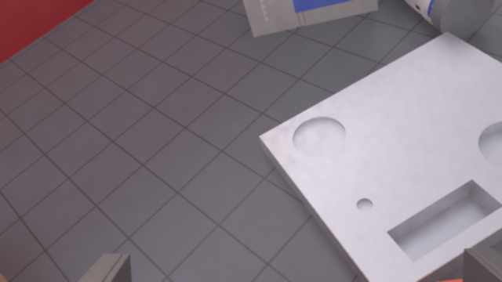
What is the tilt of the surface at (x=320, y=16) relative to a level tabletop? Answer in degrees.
90

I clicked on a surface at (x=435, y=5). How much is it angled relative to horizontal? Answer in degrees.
66

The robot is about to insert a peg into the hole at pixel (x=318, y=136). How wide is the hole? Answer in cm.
4

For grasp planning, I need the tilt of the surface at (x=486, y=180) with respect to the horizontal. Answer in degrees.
0

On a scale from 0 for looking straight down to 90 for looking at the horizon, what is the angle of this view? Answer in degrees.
44

